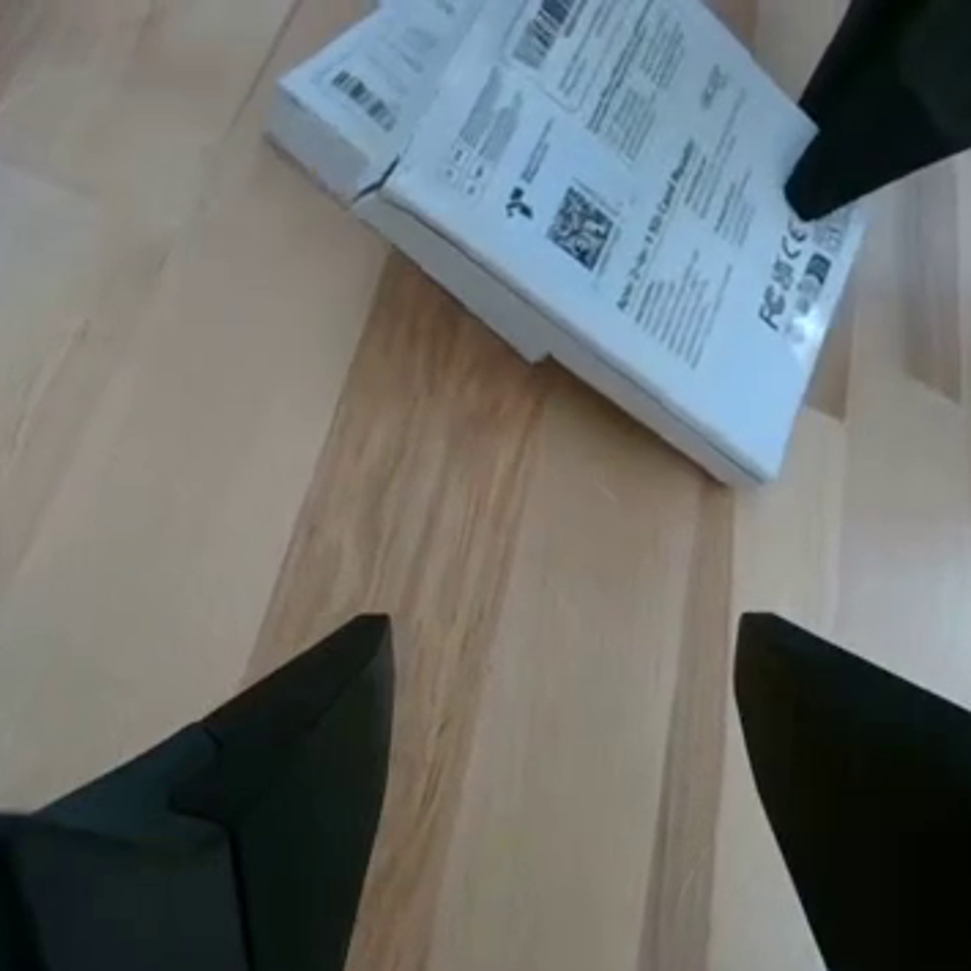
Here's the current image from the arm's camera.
Looking through the camera, the white box at pixel (556, 138) is about 0.195 metres away.
For the jaws to point directly at the white box at pixel (556, 138), the camera frame direction is up.
